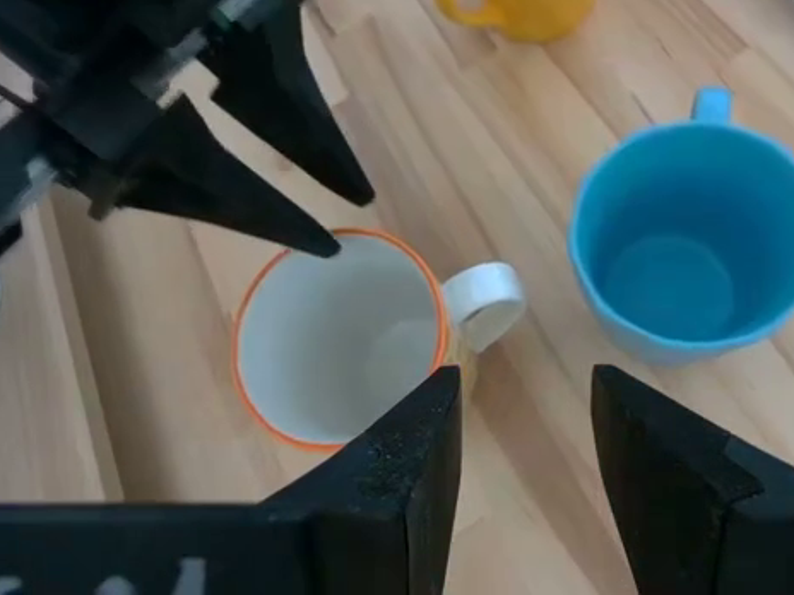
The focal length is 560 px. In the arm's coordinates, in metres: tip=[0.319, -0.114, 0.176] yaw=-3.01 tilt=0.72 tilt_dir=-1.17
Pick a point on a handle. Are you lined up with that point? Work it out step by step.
Handle: pixel (481, 293)
Spot straight below the gripper: (585, 446)
Error right in the image ≈ -0.032 m
Error up in the image ≈ 0.051 m
Image right, in the arm's axes = (cos(yaw), sin(yaw)) = (cos(-3.01), sin(-3.01)) = (-0.991, -0.131)
Image up, in the arm's axes = (-sin(yaw), cos(yaw)) = (0.131, -0.991)
Move = error right * image right + error up * image up = -0.032 * (-0.991, -0.131) + 0.051 * (0.131, -0.991) = (0.038, -0.046) m
New position = tip + move = (0.319, -0.114) + (0.038, -0.046) = (0.357, -0.160) m
Distance to move = sqrt(0.038^2 + (-0.046)^2) = 0.060 m
Lined up (within 0.02 m)? 0.060 >= 0.02, so no
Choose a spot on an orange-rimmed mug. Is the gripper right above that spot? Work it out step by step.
Orange-rimmed mug: pixel (322, 365)
Spot straight below the gripper: (585, 446)
Error right in the image ≈ -0.112 m
Error up in the image ≈ 0.032 m
Image right, in the arm's axes = (cos(yaw), sin(yaw)) = (cos(-3.01), sin(-3.01)) = (-0.991, -0.131)
Image up, in the arm's axes = (-sin(yaw), cos(yaw)) = (0.131, -0.991)
Move = error right * image right + error up * image up = -0.112 * (-0.991, -0.131) + 0.032 * (0.131, -0.991) = (0.115, -0.017) m
New position = tip + move = (0.319, -0.114) + (0.115, -0.017) = (0.434, -0.131) m
Distance to move = sqrt(0.115^2 + (-0.017)^2) = 0.116 m
Lined up (within 0.02 m)? 0.116 >= 0.02, so no
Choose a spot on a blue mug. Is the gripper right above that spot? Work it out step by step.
Blue mug: pixel (699, 229)
Spot straight below the gripper: (585, 446)
Error right in the image ≈ 0.062 m
Error up in the image ≈ 0.101 m
Image right, in the arm's axes = (cos(yaw), sin(yaw)) = (cos(-3.01), sin(-3.01)) = (-0.991, -0.131)
Image up, in the arm's axes = (-sin(yaw), cos(yaw)) = (0.131, -0.991)
Move = error right * image right + error up * image up = 0.062 * (-0.991, -0.131) + 0.101 * (0.131, -0.991) = (-0.048, -0.108) m
New position = tip + move = (0.319, -0.114) + (-0.048, -0.108) = (0.271, -0.222) m
Distance to move = sqrt((-0.048)^2 + (-0.108)^2) = 0.118 m
Lined up (within 0.02 m)? 0.118 >= 0.02, so no
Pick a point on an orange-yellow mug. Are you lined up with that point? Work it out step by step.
Orange-yellow mug: pixel (536, 11)
Spot straight below the gripper: (585, 446)
Error right in the image ≈ -0.014 m
Error up in the image ≈ 0.240 m
Image right, in the arm's axes = (cos(yaw), sin(yaw)) = (cos(-3.01), sin(-3.01)) = (-0.991, -0.131)
Image up, in the arm's axes = (-sin(yaw), cos(yaw)) = (0.131, -0.991)
Move = error right * image right + error up * image up = -0.014 * (-0.991, -0.131) + 0.240 * (0.131, -0.991) = (0.045, -0.236) m
New position = tip + move = (0.319, -0.114) + (0.045, -0.236) = (0.364, -0.350) m
Distance to move = sqrt(0.045^2 + (-0.236)^2) = 0.240 m
Lined up (within 0.02 m)? 0.240 >= 0.02, so no
